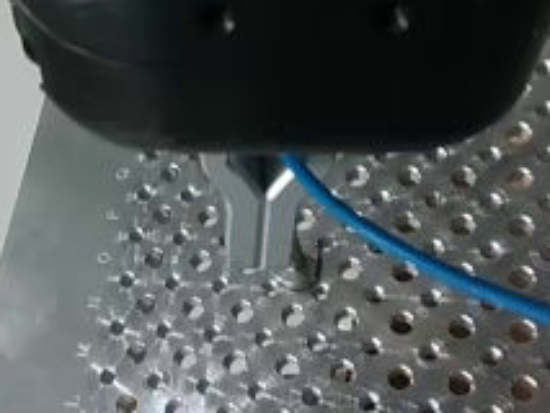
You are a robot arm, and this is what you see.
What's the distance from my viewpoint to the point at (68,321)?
0.317 m
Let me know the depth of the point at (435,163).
0.319 m
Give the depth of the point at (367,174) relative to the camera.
0.323 m
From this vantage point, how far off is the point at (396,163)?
0.323 m
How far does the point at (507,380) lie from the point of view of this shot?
0.279 m
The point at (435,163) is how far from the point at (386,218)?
0.030 m
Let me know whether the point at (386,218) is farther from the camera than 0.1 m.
yes
